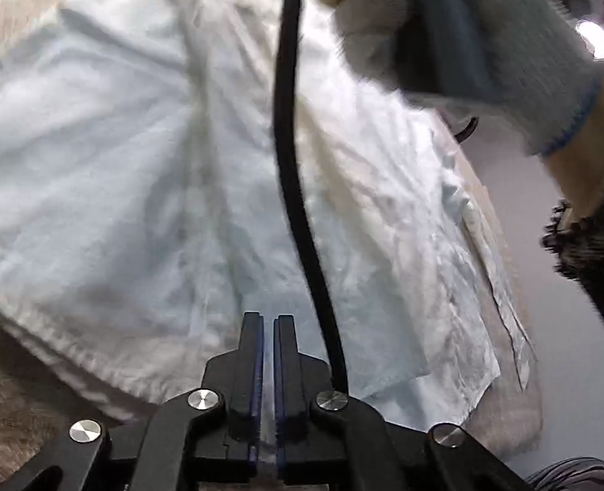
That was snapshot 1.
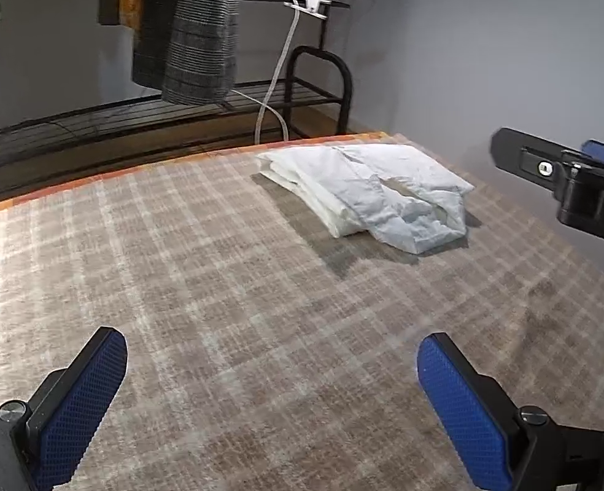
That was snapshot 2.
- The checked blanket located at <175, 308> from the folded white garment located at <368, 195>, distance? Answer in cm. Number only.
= 28.3
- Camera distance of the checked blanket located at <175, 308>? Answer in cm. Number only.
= 32.9
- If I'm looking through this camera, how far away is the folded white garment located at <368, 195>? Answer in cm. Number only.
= 48.4
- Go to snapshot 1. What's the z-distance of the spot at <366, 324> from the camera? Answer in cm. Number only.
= 19.2
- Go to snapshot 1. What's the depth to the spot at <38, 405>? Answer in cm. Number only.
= 9.8
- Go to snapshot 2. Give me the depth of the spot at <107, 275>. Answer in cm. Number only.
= 34.7
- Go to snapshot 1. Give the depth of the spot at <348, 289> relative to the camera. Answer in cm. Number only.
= 19.7
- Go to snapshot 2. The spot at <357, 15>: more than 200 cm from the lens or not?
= nope
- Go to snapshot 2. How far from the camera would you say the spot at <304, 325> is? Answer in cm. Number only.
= 34.2
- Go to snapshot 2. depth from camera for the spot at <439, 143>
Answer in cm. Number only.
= 131.8
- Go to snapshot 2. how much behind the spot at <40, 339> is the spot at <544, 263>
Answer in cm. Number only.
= 20.8
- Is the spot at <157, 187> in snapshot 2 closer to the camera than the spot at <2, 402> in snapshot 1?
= nope
